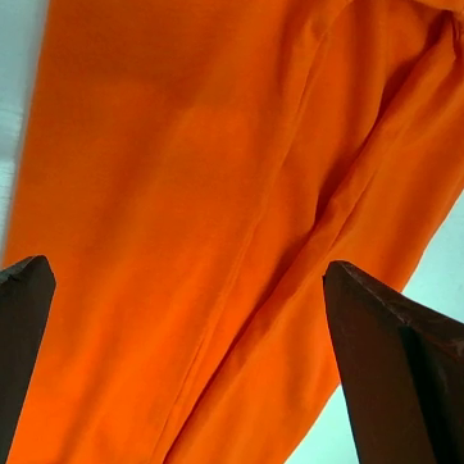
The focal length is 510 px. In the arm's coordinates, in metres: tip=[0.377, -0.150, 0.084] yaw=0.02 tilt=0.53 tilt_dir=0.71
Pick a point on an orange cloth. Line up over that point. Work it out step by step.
Orange cloth: at (277, 85)
Spot straight below the gripper: (128, 185)
Offset right in the picture ≈ 0.060 m
Offset up in the picture ≈ 0.034 m
Picture right, in the arm's axes = (cos(yaw), sin(yaw)) = (cos(0.02), sin(0.02)) = (1.000, 0.020)
Picture up, in the arm's axes = (-sin(yaw), cos(yaw)) = (-0.020, 1.000)
Move = offset right · picture right + offset up · picture up = 0.060 · (1.000, 0.020) + 0.034 · (-0.020, 1.000) = (0.059, 0.035) m
New position = tip + move = (0.377, -0.150) + (0.059, 0.035) = (0.436, -0.115) m
Length of the move = √(0.059² + 0.035²) = 0.069 m
Lined up to begin with (within 0.02 m)? 0.069 ≥ 0.02, so no
